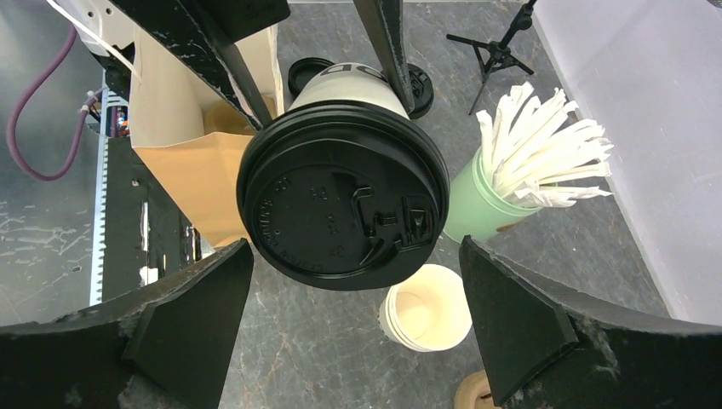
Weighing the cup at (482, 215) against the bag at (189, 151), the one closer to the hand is the bag.
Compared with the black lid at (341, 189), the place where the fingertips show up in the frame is lower.
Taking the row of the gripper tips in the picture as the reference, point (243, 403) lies below it.
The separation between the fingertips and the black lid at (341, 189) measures 2.6cm.
